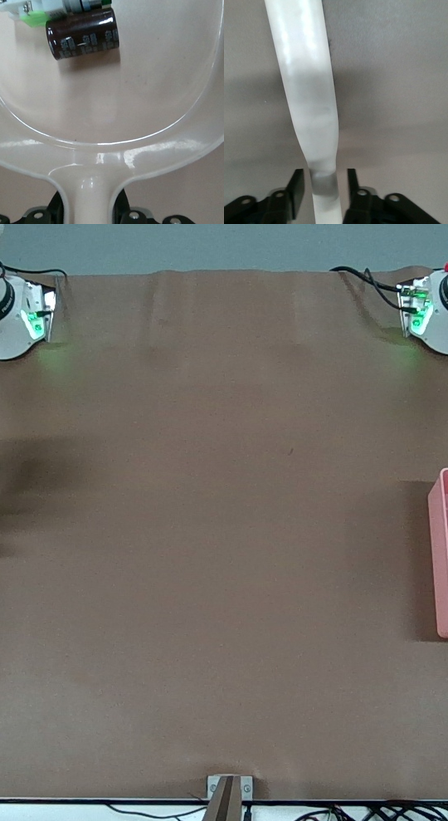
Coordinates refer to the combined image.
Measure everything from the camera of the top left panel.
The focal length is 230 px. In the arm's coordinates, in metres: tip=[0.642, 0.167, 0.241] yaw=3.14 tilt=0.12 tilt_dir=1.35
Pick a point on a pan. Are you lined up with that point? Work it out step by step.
Pan: pixel (110, 115)
Going straight down, the gripper lands at: (91, 205)
Offset right in the image ≈ 0.014 m
Offset up in the image ≈ 0.054 m
Image right, in the arm's axes = (cos(yaw), sin(yaw)) = (cos(3.14), sin(3.14)) = (-1.000, 0.002)
Image up, in the arm's axes = (-sin(yaw), cos(yaw)) = (-0.002, -1.000)
Move = offset right * image right + offset up * image up = 0.014 * (-1.000, 0.002) + 0.054 * (-0.002, -1.000) = (-0.014, -0.054) m
Target = tip + move = (0.642, 0.167) + (-0.014, -0.054) = (0.628, 0.113) m
Length of the move = sqrt((-0.014)^2 + (-0.054)^2) = 0.056 m
Lined up (within 0.02 m)? 0.056 >= 0.02, so no
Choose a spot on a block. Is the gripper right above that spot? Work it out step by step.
Block: pixel (32, 0)
Going straight down, the gripper lands at: (91, 205)
Offset right in the image ≈ -0.043 m
Offset up in the image ≈ 0.146 m
Image right, in the arm's axes = (cos(yaw), sin(yaw)) = (cos(3.14), sin(3.14)) = (-1.000, 0.002)
Image up, in the arm's axes = (-sin(yaw), cos(yaw)) = (-0.002, -1.000)
Move = offset right * image right + offset up * image up = -0.043 * (-1.000, 0.002) + 0.146 * (-0.002, -1.000) = (0.043, -0.146) m
Target = tip + move = (0.642, 0.167) + (0.043, -0.146) = (0.685, 0.021) m
Length of the move = sqrt(0.043^2 + (-0.146)^2) = 0.152 m
Lined up (within 0.02 m)? 0.152 >= 0.02, so no
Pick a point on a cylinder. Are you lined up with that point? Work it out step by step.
Cylinder: pixel (82, 34)
Going straight down, the gripper lands at: (91, 205)
Offset right in the image ≈ -0.005 m
Offset up in the image ≈ 0.120 m
Image right, in the arm's axes = (cos(yaw), sin(yaw)) = (cos(3.14), sin(3.14)) = (-1.000, 0.002)
Image up, in the arm's axes = (-sin(yaw), cos(yaw)) = (-0.002, -1.000)
Move = offset right * image right + offset up * image up = -0.005 * (-1.000, 0.002) + 0.120 * (-0.002, -1.000) = (0.005, -0.120) m
Target = tip + move = (0.642, 0.167) + (0.005, -0.120) = (0.647, 0.047) m
Length of the move = sqrt(0.005^2 + (-0.120)^2) = 0.120 m
Lined up (within 0.02 m)? 0.120 >= 0.02, so no
